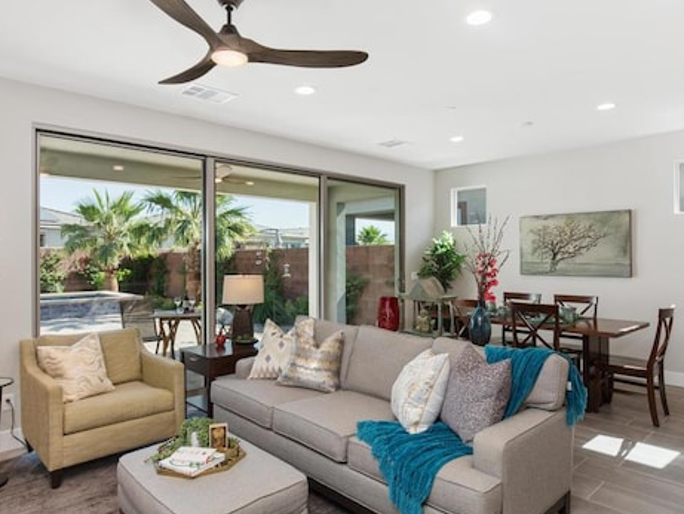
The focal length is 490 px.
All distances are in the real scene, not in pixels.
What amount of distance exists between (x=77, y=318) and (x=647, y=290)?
587 cm

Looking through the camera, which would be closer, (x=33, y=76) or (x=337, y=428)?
(x=337, y=428)

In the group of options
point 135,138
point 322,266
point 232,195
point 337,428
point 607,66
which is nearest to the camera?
point 337,428

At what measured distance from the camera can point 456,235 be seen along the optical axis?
7451 mm

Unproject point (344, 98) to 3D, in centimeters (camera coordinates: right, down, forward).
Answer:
(2, -138, 420)

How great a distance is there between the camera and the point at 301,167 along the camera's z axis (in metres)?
5.79

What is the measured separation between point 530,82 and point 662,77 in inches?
38.0

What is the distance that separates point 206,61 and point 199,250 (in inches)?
105

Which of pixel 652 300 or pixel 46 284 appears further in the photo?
pixel 652 300

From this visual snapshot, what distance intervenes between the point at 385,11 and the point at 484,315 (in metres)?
2.08

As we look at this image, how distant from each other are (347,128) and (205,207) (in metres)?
1.70

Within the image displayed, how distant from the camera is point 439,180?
763 cm

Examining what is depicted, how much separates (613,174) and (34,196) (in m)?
5.99

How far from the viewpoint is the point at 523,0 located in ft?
8.44

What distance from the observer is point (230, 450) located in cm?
243

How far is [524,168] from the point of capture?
657 centimetres

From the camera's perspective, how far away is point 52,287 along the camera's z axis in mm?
3954

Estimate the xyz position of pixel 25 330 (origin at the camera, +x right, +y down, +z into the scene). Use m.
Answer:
(-2.44, 0.56, 3.75)

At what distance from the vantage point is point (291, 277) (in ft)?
19.1

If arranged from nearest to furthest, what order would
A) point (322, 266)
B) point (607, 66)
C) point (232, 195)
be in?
point (607, 66) → point (232, 195) → point (322, 266)

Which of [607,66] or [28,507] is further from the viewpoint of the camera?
[607,66]

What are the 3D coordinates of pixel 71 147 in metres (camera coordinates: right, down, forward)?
(-2.28, -0.92, 4.06)

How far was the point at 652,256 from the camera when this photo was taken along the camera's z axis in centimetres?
553
